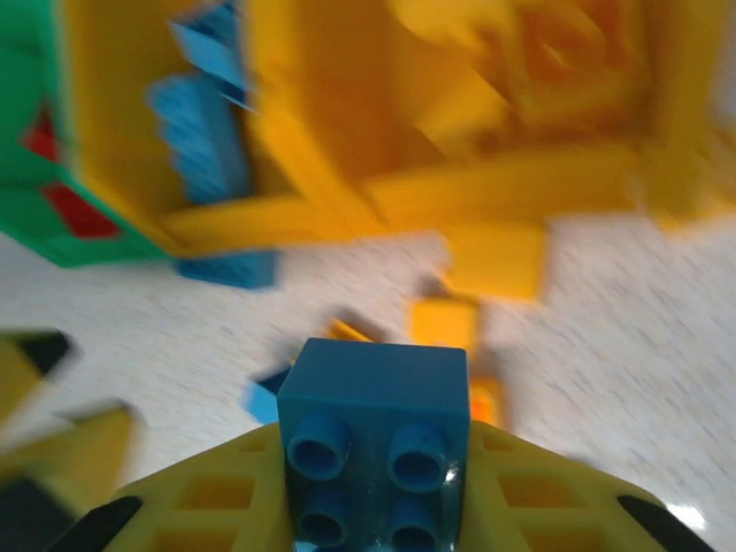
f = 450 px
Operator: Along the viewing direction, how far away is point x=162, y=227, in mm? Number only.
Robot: 233
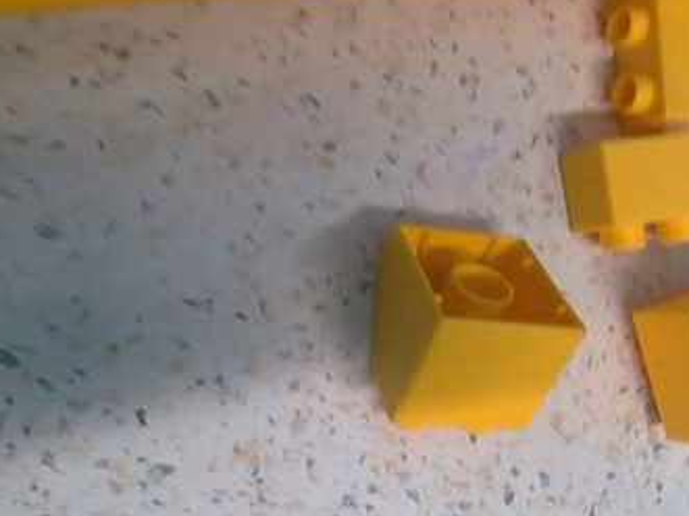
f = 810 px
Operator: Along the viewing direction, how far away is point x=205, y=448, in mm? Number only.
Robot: 165
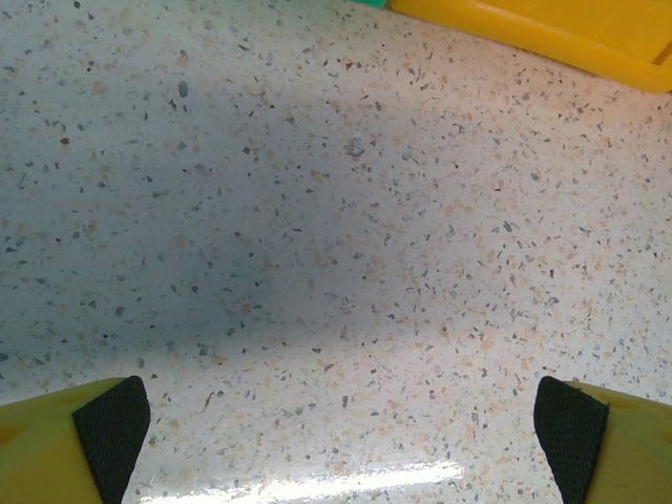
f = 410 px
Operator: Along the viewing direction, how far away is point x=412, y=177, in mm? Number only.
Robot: 161
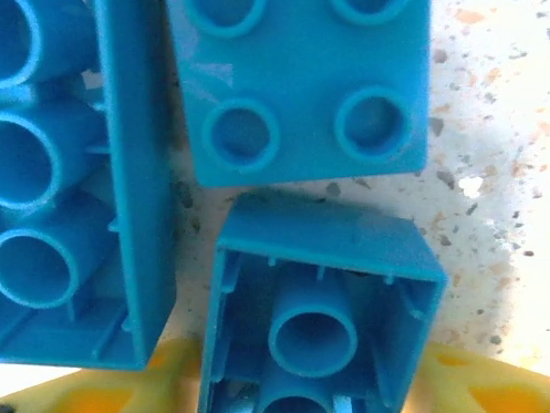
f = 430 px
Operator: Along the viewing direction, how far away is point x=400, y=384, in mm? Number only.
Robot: 68
